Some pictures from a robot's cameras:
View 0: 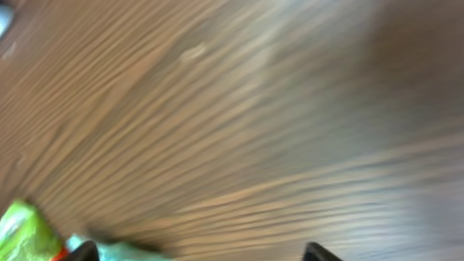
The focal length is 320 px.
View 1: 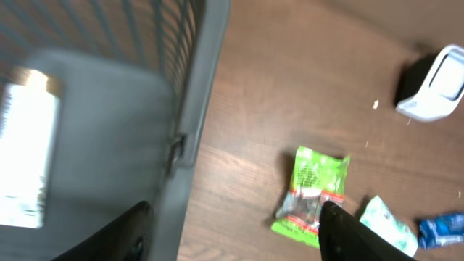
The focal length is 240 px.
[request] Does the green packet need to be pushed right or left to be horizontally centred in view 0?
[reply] right
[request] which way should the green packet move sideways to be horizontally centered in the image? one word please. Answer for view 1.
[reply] left
